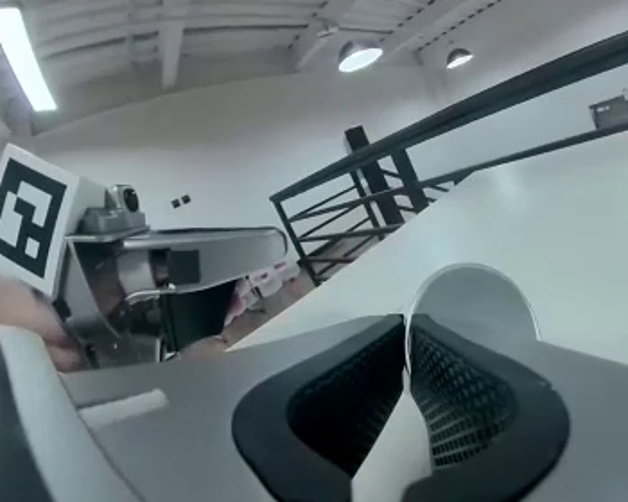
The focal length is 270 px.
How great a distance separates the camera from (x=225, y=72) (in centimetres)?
330.3

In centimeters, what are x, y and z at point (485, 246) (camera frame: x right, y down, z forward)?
(21.5, 0.3, 30.3)

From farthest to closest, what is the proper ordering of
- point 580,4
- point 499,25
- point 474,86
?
point 474,86, point 499,25, point 580,4

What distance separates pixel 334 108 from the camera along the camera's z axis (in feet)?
13.304

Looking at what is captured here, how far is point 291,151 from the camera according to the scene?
3.813 m

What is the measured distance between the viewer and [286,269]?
141.46 inches

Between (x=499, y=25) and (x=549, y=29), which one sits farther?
(x=499, y=25)

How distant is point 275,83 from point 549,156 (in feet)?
13.303

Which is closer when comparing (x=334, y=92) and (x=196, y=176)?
(x=196, y=176)

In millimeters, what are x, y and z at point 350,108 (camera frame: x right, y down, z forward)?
(521, -2395, 4182)

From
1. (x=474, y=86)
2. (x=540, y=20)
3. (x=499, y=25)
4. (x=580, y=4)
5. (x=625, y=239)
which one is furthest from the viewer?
(x=474, y=86)

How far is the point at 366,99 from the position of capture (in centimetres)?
429.7

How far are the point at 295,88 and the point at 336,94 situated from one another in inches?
29.18

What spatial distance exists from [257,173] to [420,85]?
4.144m

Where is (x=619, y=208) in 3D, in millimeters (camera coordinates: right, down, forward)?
(325, -25, 172)

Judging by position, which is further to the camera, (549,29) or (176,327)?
(549,29)

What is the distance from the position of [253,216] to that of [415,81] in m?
4.437

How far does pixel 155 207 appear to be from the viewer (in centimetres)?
316.3

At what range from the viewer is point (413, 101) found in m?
4.788

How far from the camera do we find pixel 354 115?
13.813 ft

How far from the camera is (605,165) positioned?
0.253 m

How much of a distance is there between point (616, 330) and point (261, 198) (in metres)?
3.750

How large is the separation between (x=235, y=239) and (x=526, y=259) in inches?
10.63
